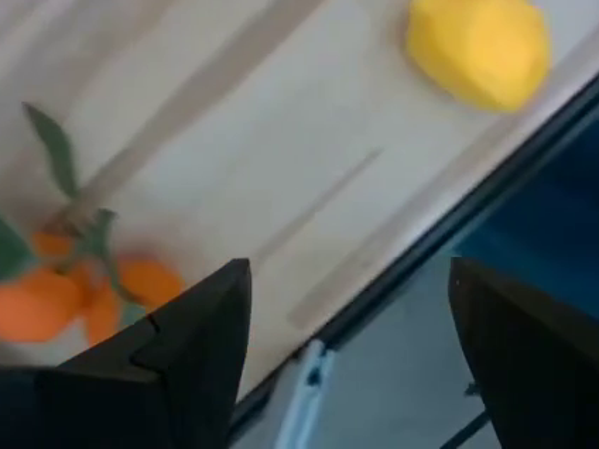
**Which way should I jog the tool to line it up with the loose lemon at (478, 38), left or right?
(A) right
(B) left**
A

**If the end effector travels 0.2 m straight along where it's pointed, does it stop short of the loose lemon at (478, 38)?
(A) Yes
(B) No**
B

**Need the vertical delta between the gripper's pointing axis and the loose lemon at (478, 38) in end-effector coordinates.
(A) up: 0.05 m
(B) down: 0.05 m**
A

